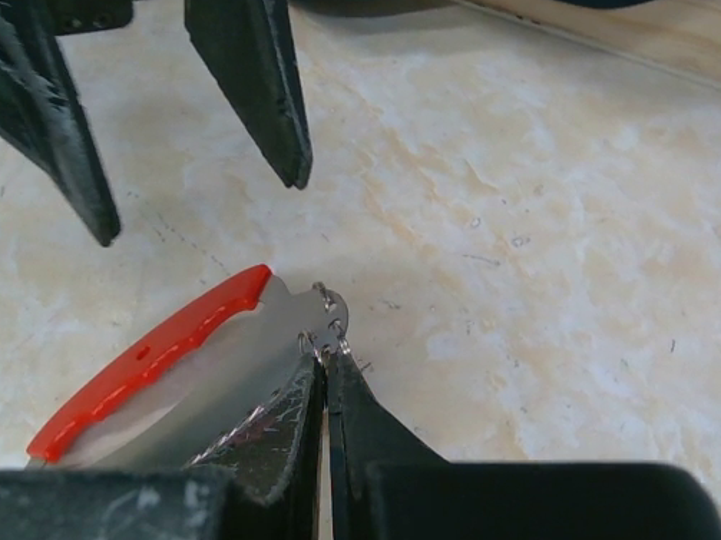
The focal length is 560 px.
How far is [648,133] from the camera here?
0.349 meters

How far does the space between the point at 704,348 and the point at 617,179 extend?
0.344 ft

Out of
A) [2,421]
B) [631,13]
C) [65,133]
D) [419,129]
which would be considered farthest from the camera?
[631,13]

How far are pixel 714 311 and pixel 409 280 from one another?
16.4 centimetres

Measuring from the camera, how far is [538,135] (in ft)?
1.098

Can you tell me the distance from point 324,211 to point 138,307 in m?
0.101

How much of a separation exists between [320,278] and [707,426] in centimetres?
19.6

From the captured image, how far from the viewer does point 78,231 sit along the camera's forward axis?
10.26 inches

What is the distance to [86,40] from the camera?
0.316 meters

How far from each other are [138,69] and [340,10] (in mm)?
131

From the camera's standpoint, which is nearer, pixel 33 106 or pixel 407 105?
pixel 33 106

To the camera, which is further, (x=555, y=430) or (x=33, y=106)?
(x=555, y=430)

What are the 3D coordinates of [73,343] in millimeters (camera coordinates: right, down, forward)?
(-123, 31, 236)

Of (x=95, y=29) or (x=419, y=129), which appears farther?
(x=419, y=129)

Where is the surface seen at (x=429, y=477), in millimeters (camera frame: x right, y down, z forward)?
(5, 14, 37)

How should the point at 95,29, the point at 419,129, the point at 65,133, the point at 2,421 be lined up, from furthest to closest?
the point at 419,129, the point at 2,421, the point at 95,29, the point at 65,133

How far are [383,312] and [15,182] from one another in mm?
189

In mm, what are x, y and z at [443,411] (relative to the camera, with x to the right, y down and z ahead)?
(37, 63, 247)

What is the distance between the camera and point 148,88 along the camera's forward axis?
0.307 m

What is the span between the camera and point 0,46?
12.3cm

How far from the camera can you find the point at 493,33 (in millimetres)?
371

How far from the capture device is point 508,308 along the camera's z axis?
0.909ft

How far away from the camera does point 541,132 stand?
336mm
